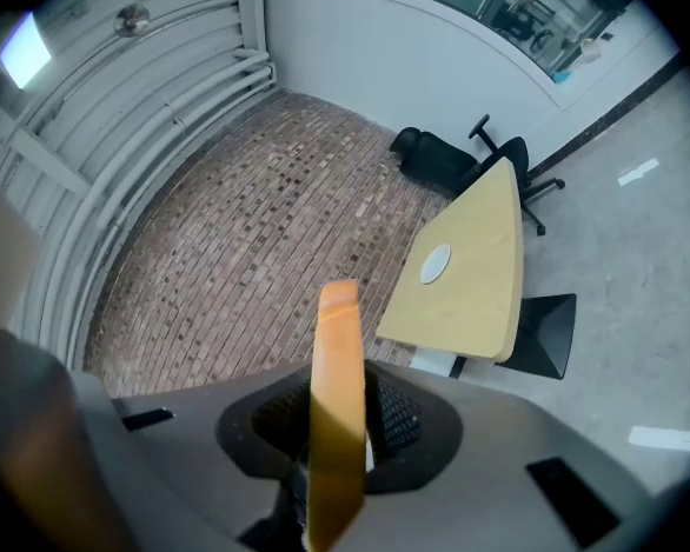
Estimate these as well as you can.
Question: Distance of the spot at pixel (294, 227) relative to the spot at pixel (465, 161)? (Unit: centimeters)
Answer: 141.7 cm

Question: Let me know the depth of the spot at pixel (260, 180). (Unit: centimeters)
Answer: 108.2 cm

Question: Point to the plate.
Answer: (436, 263)

